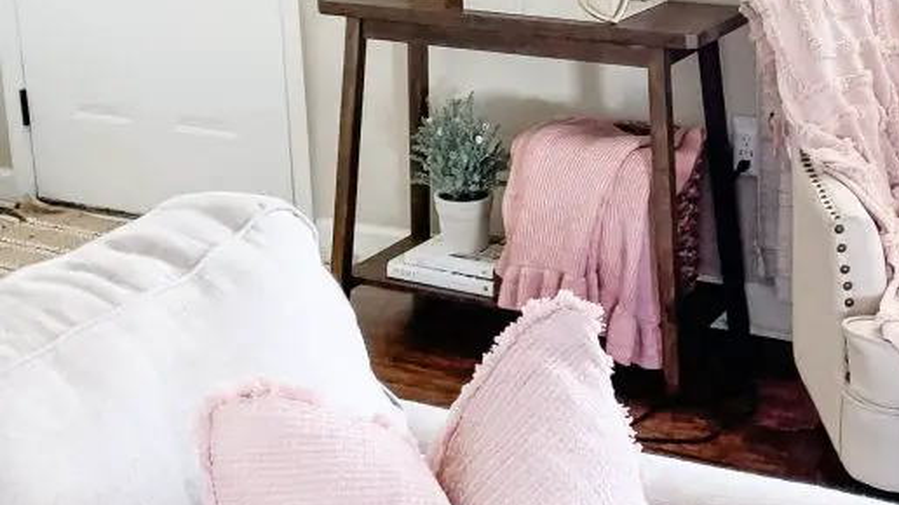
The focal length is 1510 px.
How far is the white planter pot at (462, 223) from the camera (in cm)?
321.1
